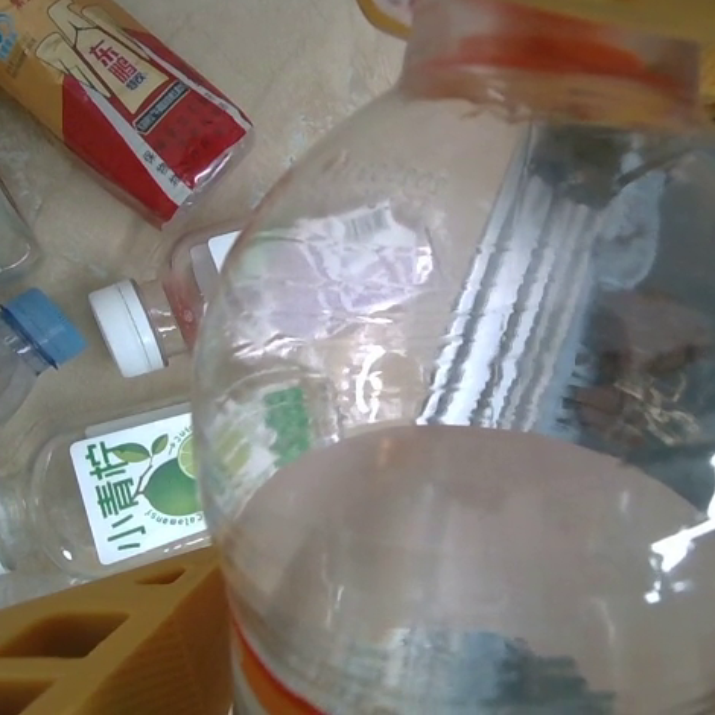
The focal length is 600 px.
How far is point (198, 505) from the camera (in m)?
0.256
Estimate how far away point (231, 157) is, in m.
0.245
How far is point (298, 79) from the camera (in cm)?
31.1
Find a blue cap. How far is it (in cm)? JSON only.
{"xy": [32, 314], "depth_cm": 23.0}
